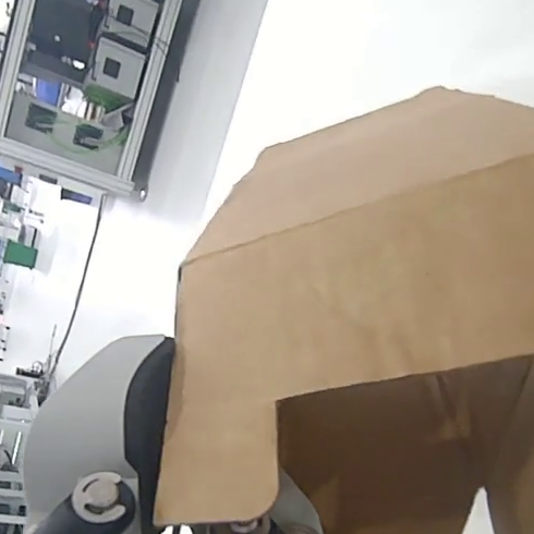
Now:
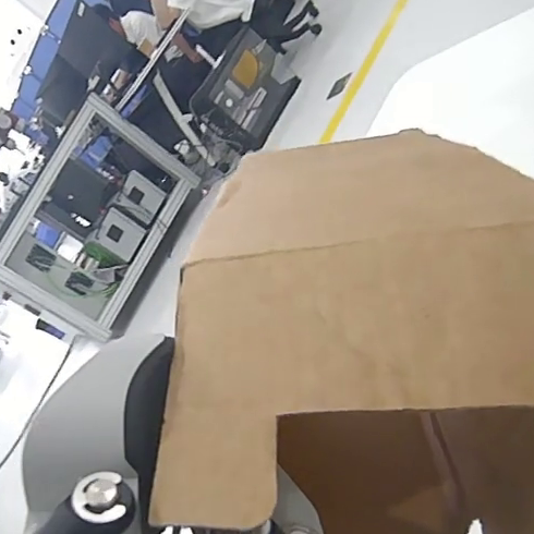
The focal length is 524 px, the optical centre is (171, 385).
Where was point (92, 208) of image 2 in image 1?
[81, 45]
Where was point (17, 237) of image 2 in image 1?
[9, 99]
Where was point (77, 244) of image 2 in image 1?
[78, 93]
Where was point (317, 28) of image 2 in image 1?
out of view
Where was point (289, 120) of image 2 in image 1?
out of view
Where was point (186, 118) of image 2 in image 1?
out of view
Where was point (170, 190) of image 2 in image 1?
out of view
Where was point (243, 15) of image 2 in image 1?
out of view
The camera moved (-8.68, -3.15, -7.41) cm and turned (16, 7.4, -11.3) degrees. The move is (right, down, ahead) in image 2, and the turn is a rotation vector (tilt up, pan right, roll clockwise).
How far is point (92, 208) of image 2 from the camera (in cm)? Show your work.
Match in image 1: (81, 45)
Lens distortion: too large to triangulate
Estimated depth ≈ 371.9 cm
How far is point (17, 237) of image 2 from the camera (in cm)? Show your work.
Match in image 1: (9, 99)
Lens distortion: too large to triangulate
Estimated depth ≈ 299.3 cm
